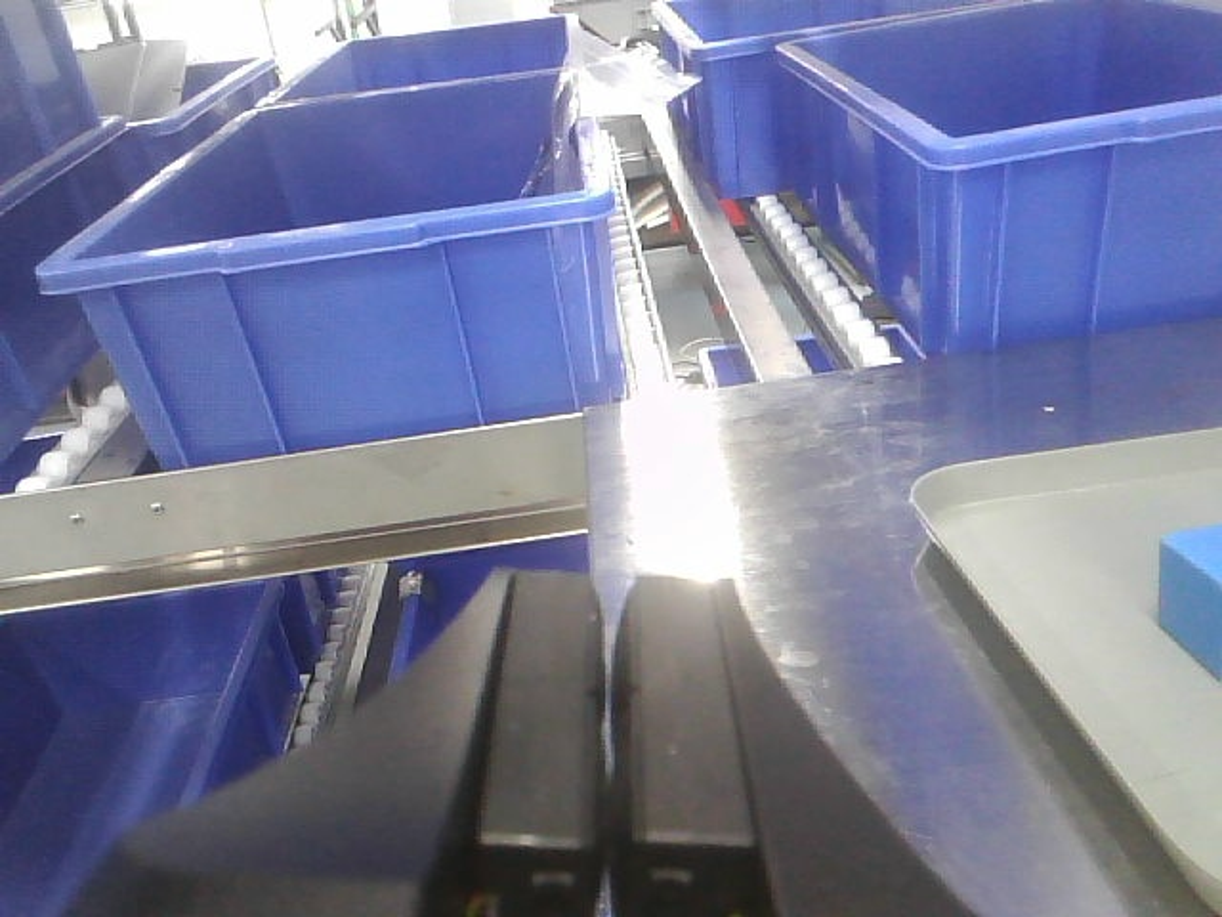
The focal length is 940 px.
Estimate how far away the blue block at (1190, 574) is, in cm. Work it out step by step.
Real size ≈ 4.1 cm
Edges: (1190, 530), (1190, 652)
Apparent size = 652 - 530 = 122 px
Distance from the camera = focal length * real size / apparent size = 940 * 4.1 / 122 = 31.6 cm
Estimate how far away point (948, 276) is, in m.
0.61
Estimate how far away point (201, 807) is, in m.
0.07
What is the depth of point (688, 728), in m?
0.09
